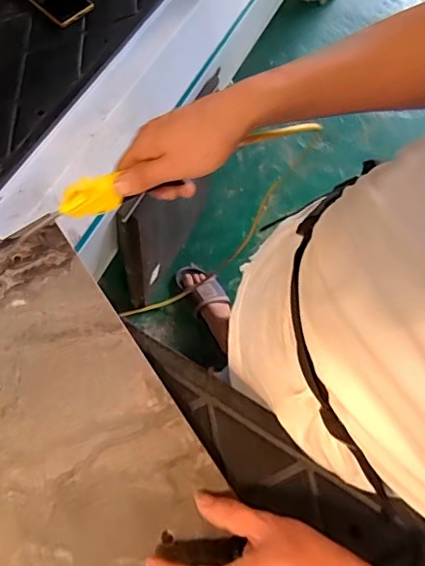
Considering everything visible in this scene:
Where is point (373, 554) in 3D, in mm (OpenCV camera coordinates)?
(137, 234, 570)

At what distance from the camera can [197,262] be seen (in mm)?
1572

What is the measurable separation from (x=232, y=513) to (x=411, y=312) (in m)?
0.288

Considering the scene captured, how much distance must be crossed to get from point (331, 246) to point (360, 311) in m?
0.073

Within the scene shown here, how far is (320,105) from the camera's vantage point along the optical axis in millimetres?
410

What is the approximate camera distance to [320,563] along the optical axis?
1.580ft

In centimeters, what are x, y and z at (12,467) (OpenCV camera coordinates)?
(-20.2, 17.3, 50.4)

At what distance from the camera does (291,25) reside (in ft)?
6.360

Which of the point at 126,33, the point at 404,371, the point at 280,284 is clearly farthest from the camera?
the point at 126,33

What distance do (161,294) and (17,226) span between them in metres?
0.883

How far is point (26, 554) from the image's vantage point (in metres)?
0.491

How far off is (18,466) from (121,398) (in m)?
0.118

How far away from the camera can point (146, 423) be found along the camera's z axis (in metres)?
0.545

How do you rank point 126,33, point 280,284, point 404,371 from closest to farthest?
point 404,371, point 280,284, point 126,33

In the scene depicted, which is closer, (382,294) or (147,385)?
(382,294)

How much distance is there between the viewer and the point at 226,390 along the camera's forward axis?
596 mm

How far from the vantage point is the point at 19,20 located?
0.672 meters

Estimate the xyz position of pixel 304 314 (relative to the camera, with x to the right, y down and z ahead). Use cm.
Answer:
(7.3, 1.8, 45.4)

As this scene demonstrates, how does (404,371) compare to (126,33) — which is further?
(126,33)

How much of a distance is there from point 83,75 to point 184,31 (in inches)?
9.90

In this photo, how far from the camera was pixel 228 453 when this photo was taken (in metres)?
0.574

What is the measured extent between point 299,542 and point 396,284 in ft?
0.878
